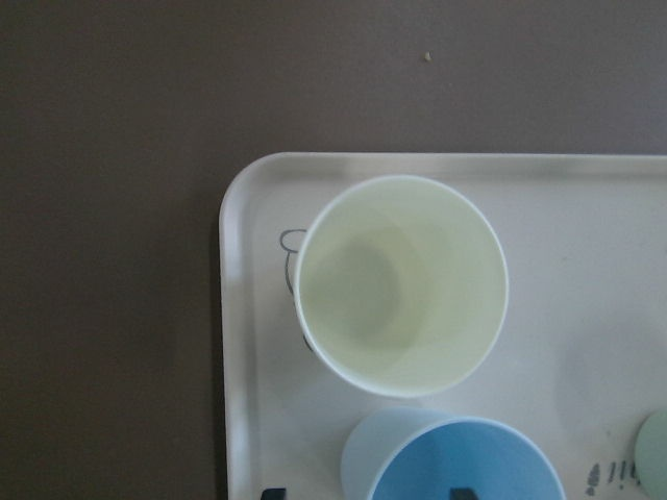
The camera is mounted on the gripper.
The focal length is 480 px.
Camera-to-spot at pixel x=539, y=246 range in cm? A rough figure will do. Don't use digits. twenty-nine centimetres
The spot at pixel x=93, y=456 — depth in cm? A rough figure will do. Don't use digits. twenty-three centimetres
In this picture, how far from the camera is the spot at pixel x=232, y=79 in cm? A rough figure will do. Don't use digits. twenty-seven centimetres
The spot at pixel x=79, y=305 and the spot at pixel x=504, y=192: which one is nearer to the camera? the spot at pixel x=79, y=305
how far is the spot at pixel x=80, y=396 from the spot at pixel x=539, y=246 in real life
Give it in cm. A rough figure will do. Don't use digits. twenty-six centimetres
which one closer to camera, the spot at pixel x=80, y=396 or the spot at pixel x=445, y=182? the spot at pixel x=80, y=396
I want to know how far the spot at pixel x=93, y=456 is from the spot at pixel x=445, y=182. Give it in cm. A rough figure will do. Don't use digits. twenty-four centimetres
I want to know how far the spot at pixel x=79, y=305 is from the spot at pixel x=504, y=192. Give it in cm. A rough figure will do. Don't use digits. twenty-four centimetres
